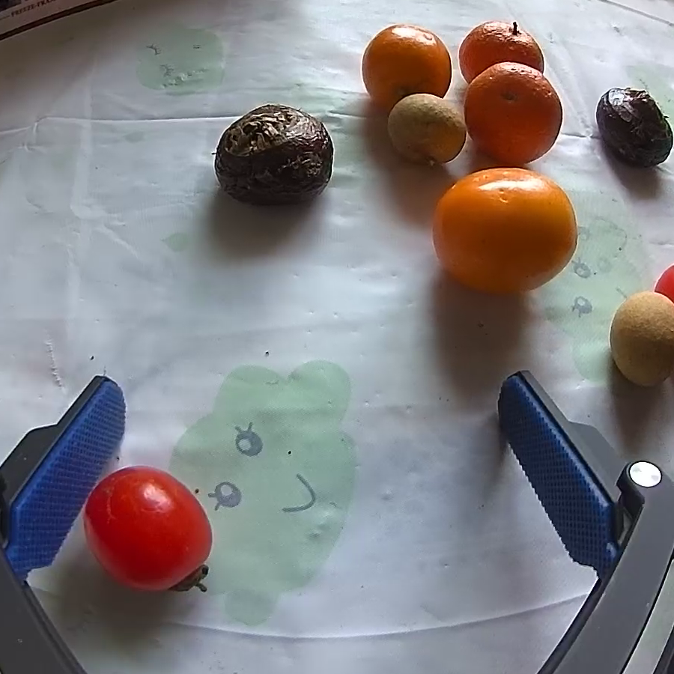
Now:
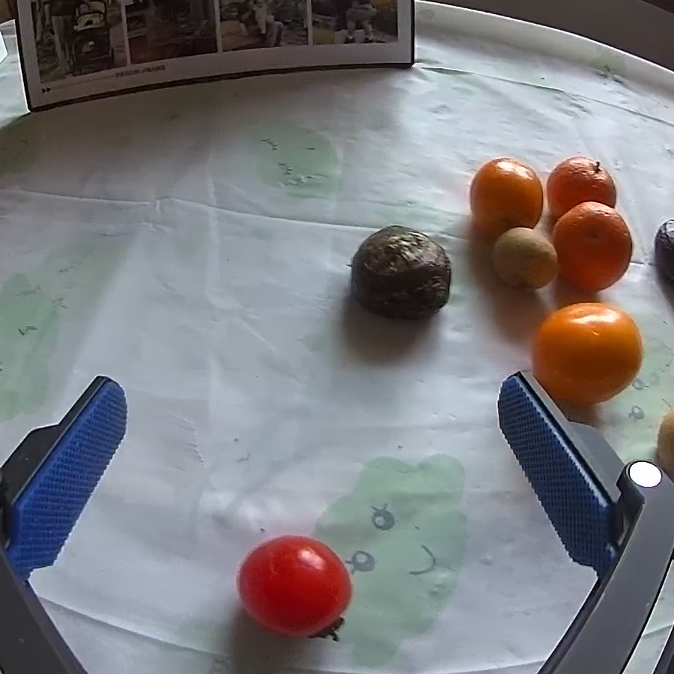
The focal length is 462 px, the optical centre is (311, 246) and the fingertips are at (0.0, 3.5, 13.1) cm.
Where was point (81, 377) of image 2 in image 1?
out of view
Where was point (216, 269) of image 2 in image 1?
[84, 179]
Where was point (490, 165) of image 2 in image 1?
[383, 32]
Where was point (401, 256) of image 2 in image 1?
[263, 133]
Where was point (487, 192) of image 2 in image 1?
[378, 58]
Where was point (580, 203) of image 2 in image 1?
[492, 64]
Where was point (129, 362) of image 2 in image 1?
out of view
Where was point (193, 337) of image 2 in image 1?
[59, 253]
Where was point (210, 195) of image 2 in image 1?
[86, 108]
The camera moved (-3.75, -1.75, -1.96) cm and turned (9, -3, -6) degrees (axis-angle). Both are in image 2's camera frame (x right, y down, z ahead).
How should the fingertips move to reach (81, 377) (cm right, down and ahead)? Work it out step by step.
Same point in image 1: out of view, so can't triangulate
Depth ~ 14.8 cm
Right of the camera ~ -8.4 cm
Down from the camera ~ 4.8 cm
From the fingertips = (right, down, depth) - fingertips = (-8.4, 4.8, 14.8) - (0.0, 3.5, 13.1) = (-8.4, 1.3, 1.7) cm
Between the fingers? no
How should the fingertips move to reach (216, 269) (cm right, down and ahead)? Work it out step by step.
Same point in image 1: (84, 179)
Lens distortion: too large to triangulate
Depth ~ 18.7 cm
Right of the camera = (x - centre x) * depth / focal length = (216 - 311) * 18.7 / 462 = -3.8 cm
Down from the camera = (y - centre y) * depth / focal length = (269 - 246) * 18.7 / 462 = 0.9 cm
From the fingertips = (right, down, depth) - fingertips = (-3.8, 0.9, 18.7) - (0.0, 3.5, 13.1) = (-3.8, -2.6, 5.6) cm
Between the fingers? no
